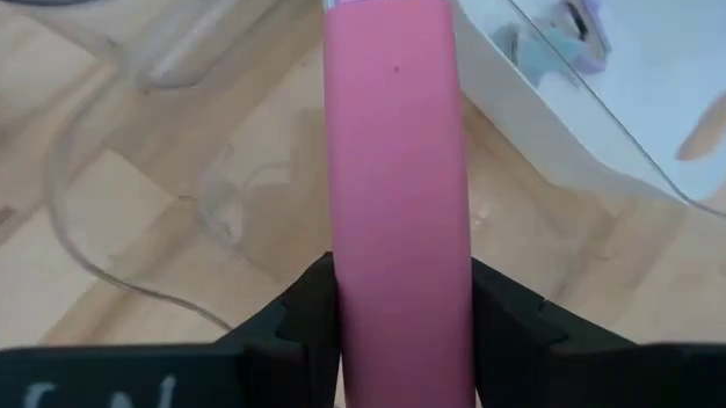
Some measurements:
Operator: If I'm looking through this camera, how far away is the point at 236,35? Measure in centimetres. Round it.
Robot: 21
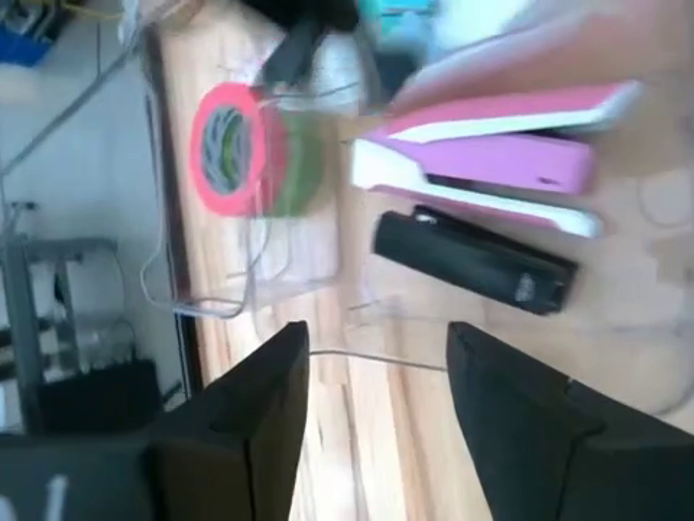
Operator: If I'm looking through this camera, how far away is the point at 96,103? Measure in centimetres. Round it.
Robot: 296
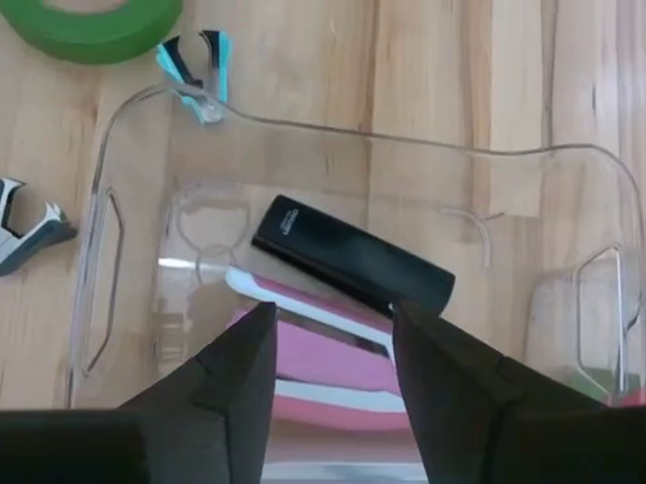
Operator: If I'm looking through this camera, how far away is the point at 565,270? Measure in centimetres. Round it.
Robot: 34
